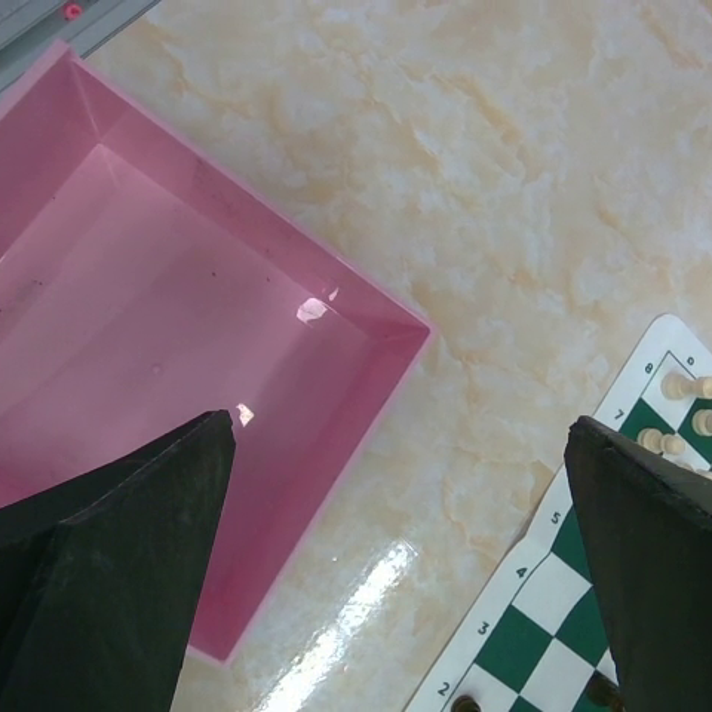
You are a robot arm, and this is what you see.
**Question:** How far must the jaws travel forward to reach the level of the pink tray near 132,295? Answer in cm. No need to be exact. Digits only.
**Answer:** 11

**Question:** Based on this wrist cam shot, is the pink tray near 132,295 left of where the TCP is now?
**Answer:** Yes.

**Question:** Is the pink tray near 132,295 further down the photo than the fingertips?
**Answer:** No.

